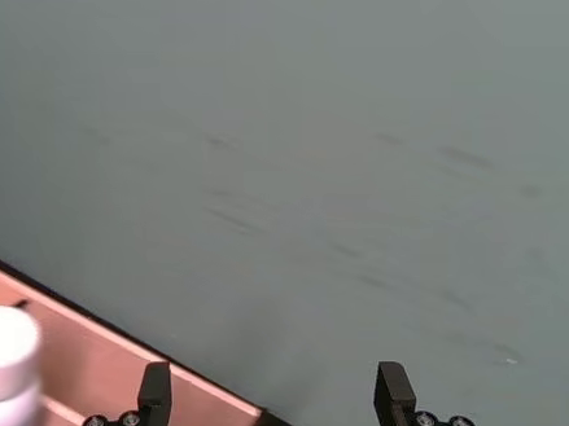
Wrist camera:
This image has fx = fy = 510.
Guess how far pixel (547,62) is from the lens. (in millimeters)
330 mm

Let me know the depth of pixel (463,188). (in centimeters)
37.2 cm

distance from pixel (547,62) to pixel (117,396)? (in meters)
0.346 m

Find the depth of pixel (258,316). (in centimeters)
46.4 cm

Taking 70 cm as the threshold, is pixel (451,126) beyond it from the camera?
no

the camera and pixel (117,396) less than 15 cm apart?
no

